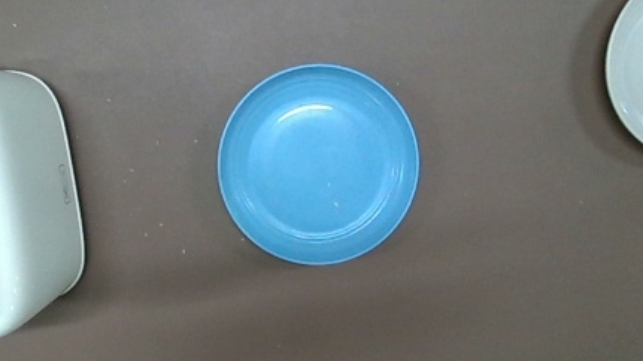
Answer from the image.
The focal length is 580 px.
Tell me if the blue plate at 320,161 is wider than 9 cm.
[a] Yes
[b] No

a

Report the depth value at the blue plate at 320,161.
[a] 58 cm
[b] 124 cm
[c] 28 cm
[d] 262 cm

a

